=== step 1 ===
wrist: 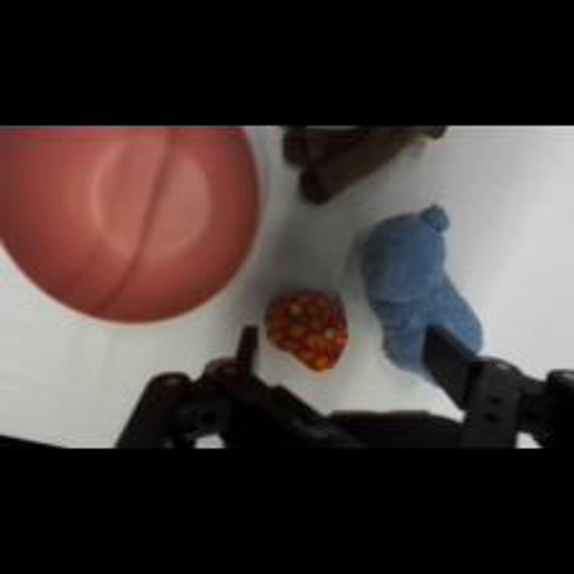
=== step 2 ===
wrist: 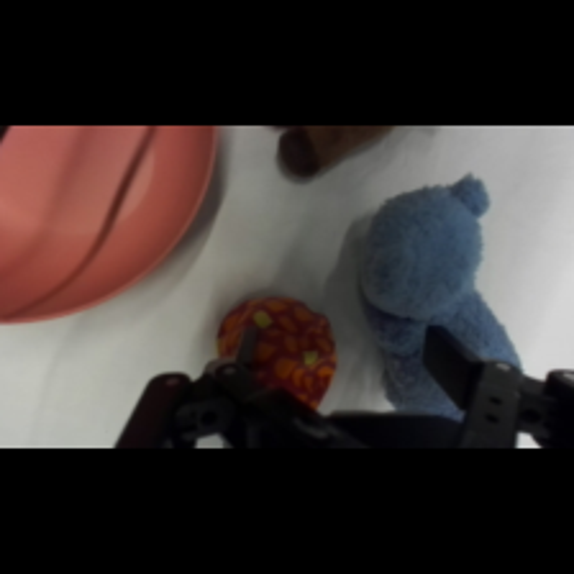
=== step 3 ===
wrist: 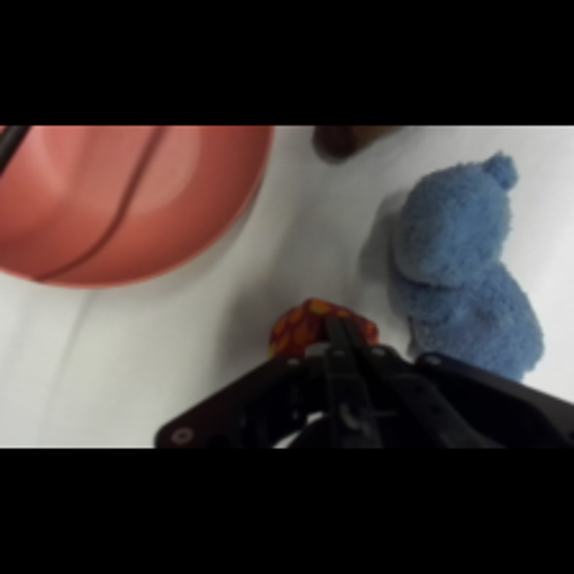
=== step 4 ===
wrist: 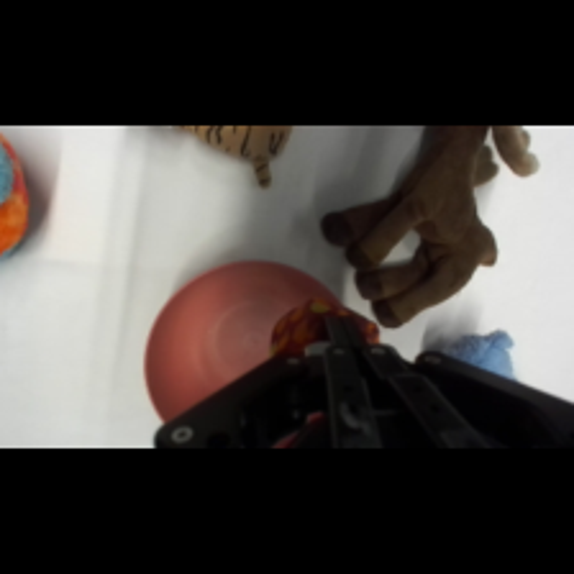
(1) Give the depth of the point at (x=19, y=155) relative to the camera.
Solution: 270 millimeters
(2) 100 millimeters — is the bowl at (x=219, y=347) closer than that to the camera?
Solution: No
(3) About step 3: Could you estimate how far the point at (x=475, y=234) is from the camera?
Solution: 157 millimeters
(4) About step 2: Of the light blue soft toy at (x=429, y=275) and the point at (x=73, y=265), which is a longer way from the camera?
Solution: The point at (x=73, y=265)
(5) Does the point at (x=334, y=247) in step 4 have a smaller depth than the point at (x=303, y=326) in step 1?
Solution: No
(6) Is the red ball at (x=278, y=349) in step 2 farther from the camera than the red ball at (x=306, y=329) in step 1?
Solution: No
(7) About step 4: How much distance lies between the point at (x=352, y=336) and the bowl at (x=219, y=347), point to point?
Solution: 206 millimeters
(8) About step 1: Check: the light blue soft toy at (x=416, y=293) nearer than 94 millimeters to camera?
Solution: No
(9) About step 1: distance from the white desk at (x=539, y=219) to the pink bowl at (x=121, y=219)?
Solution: 381 millimeters
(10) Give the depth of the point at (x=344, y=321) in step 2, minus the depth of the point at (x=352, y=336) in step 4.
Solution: 89 millimeters
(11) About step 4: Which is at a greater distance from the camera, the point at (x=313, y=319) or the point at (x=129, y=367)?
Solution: The point at (x=129, y=367)
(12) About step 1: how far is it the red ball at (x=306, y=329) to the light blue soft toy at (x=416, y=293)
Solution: 86 millimeters
